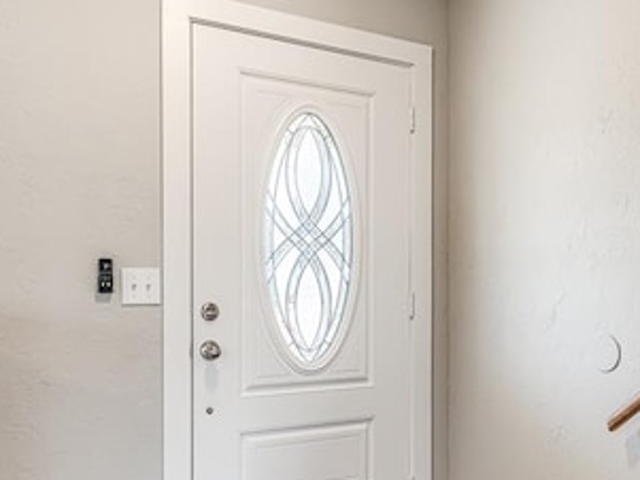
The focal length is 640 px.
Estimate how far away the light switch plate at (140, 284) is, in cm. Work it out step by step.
Edges: (120, 286), (161, 286)
True span ≈ 14.3 cm
Span in the image = 161 − 120 = 41 px
Depth = focal length × true span / span in the image = 640 × 14.3 / 41 = 223.2 cm
